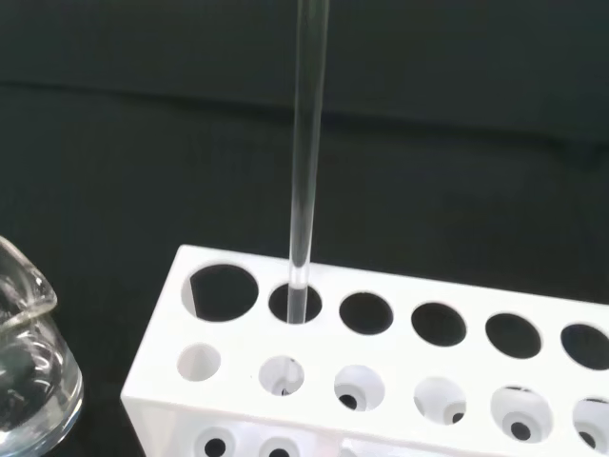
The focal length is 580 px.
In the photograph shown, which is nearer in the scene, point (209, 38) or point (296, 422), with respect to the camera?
point (296, 422)

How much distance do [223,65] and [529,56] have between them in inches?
10.59

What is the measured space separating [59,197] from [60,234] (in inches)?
1.31

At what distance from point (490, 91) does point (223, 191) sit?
0.794 feet

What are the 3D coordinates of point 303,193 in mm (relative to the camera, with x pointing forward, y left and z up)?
(202, 1, 12)

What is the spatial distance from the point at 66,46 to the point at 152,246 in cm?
24.5

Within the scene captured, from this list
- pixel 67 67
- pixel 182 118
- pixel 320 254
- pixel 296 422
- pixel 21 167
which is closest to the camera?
pixel 296 422

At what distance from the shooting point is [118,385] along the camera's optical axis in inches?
11.76

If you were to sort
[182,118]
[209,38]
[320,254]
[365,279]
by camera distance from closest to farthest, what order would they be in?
[365,279] → [320,254] → [182,118] → [209,38]

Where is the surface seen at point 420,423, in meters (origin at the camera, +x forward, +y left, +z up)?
(0.200, -0.039, -0.066)

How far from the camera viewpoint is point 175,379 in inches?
8.11

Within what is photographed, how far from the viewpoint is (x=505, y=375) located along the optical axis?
0.214 metres

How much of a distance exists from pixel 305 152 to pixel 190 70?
324 mm

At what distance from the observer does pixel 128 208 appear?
380 millimetres

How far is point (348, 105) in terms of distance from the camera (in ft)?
1.516

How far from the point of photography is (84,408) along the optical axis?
290 millimetres

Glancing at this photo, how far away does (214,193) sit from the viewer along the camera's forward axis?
392 millimetres

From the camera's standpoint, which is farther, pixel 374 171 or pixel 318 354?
pixel 374 171

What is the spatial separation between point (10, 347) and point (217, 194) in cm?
18.2

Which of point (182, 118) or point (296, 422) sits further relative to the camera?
point (182, 118)

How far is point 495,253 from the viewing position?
366 mm

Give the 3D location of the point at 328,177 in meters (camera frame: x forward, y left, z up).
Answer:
(0.406, -0.015, 0.036)

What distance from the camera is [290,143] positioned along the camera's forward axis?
0.430 meters
